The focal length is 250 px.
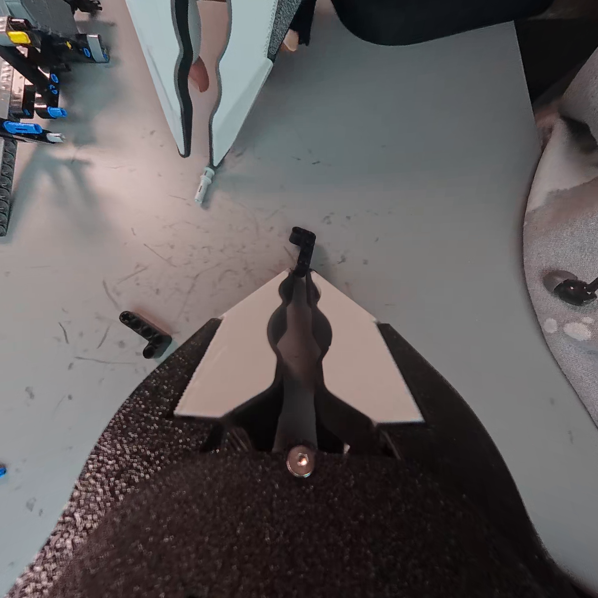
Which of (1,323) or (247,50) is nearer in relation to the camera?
(247,50)

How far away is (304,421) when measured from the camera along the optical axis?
5.42 inches

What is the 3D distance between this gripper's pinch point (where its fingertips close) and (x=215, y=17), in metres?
0.227

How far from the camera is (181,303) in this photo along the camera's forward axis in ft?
0.501

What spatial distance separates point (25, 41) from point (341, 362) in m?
0.246

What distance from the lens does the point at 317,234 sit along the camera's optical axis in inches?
6.35

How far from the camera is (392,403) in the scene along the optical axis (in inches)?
2.64

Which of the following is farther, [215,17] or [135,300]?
[215,17]

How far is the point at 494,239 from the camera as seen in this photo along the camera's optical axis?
15.9 cm

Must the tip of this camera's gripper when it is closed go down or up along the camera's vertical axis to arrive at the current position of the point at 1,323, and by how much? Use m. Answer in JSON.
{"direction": "down", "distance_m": 0.029}

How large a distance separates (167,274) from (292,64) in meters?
0.183

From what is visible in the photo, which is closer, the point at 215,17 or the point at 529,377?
the point at 529,377

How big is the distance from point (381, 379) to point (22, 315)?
0.207 metres

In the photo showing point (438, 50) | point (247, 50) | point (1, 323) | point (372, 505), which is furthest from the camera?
point (438, 50)

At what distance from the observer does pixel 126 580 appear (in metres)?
0.038

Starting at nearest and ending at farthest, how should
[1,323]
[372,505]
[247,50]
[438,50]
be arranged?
[372,505], [247,50], [1,323], [438,50]

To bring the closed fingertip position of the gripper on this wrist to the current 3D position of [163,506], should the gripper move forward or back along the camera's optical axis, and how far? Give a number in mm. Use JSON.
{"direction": "back", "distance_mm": 108}

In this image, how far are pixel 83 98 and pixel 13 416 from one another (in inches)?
8.60

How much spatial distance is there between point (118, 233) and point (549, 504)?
287mm

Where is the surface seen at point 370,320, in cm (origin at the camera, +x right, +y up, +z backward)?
(2.8, -0.8, -9.7)

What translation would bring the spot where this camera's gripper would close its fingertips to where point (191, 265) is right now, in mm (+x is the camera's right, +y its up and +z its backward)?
(-68, 7, -5)

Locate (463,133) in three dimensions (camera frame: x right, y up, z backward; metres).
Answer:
(0.116, 0.116, -0.176)

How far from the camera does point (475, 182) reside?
0.168m

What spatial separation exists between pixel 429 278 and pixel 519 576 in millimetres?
137

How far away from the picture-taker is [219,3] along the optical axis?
8.05 inches

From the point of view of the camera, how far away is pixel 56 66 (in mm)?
167

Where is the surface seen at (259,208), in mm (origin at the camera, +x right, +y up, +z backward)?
(-26, 60, -166)
